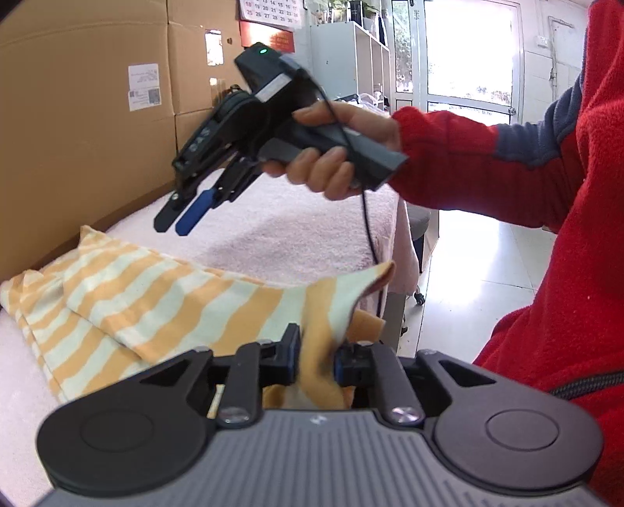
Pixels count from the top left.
Seen from the camera, the red sleeve near (449, 156) lies at a depth of 23.8cm.
The nearer to the camera, of the striped garment near (156, 296) and the pink towel-covered table near (296, 234), is the striped garment.
The spot at (358, 240) has a depth from the camera of 30.0cm.
From the camera's viewpoint, the farther of the spot at (487, 201) and the spot at (378, 89) is the spot at (378, 89).
The depth at the spot at (388, 189) is 42.6cm.
The distance from the camera to the spot at (198, 144) is 20.1cm.
Weighing the spot at (225, 87) against the spot at (364, 119) for camera distance, the nearer is the spot at (364, 119).
